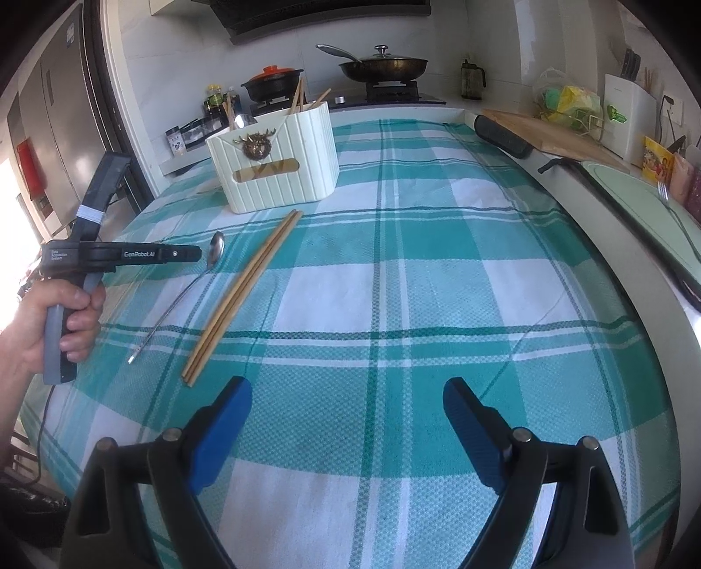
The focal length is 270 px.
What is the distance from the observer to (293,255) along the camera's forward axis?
0.27 metres

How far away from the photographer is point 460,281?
207 mm

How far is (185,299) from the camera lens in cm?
24.6

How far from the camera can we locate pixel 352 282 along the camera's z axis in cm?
22.6

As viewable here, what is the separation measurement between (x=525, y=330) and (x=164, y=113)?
123.7 centimetres

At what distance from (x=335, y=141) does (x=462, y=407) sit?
0.63 metres

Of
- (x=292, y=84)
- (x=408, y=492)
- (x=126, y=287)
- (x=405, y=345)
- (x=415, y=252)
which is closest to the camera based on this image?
(x=408, y=492)

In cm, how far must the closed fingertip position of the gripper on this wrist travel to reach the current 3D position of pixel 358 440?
4.3

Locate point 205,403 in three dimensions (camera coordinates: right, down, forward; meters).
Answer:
(-0.101, 0.072, 0.165)

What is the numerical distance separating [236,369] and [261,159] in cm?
25.8

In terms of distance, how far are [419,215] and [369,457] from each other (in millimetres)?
248

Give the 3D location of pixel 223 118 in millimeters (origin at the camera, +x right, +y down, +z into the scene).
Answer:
(-570, -855, 935)

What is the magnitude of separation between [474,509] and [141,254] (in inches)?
11.08

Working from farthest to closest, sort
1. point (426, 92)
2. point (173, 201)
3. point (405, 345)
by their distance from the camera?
point (426, 92) → point (173, 201) → point (405, 345)

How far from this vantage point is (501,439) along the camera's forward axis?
0.07 meters

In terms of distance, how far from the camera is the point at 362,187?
34.7 cm

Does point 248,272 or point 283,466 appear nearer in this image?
point 283,466

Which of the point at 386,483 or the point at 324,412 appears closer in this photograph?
the point at 386,483

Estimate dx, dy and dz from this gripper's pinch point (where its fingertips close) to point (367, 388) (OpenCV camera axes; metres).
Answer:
(0.012, 0.017, 0.032)

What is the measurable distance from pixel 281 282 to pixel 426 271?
128 millimetres

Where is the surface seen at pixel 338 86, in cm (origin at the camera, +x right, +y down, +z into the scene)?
(-3.8, -100.7, 95.4)

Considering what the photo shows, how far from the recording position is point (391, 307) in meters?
0.20

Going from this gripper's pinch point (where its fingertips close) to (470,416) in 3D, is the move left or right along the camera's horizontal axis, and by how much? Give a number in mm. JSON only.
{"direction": "right", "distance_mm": 42}

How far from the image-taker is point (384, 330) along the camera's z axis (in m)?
0.19

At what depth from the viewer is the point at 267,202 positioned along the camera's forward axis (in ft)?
1.13

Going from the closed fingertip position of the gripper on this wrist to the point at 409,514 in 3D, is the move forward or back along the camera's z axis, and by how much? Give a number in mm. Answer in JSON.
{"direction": "back", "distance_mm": 24}

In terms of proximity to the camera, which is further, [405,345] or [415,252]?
[415,252]
